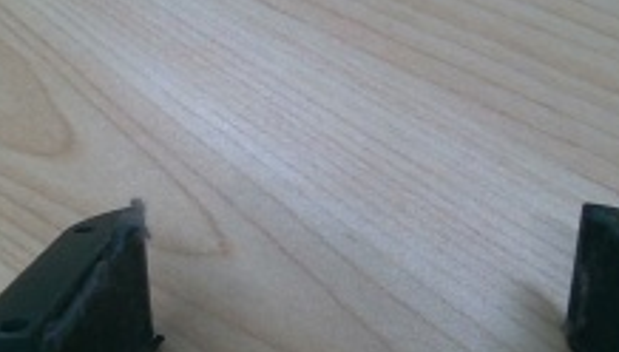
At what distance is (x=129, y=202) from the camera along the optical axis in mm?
116

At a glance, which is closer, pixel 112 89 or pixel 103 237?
pixel 103 237

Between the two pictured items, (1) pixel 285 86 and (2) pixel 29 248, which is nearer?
(2) pixel 29 248

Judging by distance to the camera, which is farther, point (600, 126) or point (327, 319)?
point (600, 126)

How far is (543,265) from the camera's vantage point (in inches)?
4.32

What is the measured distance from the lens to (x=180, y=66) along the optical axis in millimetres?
134

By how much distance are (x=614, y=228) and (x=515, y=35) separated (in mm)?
72

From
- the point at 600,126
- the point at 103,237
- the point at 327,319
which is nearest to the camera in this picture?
the point at 103,237

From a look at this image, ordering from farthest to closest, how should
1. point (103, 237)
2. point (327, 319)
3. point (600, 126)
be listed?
point (600, 126), point (327, 319), point (103, 237)

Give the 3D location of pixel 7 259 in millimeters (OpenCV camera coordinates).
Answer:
(-54, 15, 110)

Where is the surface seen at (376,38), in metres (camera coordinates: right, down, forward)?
(0.015, -0.031, 0.139)

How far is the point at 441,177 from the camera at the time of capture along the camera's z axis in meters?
0.119

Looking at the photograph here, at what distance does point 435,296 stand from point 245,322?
33 mm

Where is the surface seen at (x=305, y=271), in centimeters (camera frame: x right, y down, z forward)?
(-0.1, 1.7, 10.9)

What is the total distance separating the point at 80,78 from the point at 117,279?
2.75 inches

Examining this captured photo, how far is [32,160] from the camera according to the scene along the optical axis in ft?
0.397

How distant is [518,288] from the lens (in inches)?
4.23

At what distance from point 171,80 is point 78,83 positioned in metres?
0.020

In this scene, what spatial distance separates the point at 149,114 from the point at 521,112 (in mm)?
77

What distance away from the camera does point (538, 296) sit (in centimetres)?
10.7

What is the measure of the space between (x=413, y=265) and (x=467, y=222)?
1.4 cm

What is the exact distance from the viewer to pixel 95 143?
0.405 feet

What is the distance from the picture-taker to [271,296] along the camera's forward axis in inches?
4.18
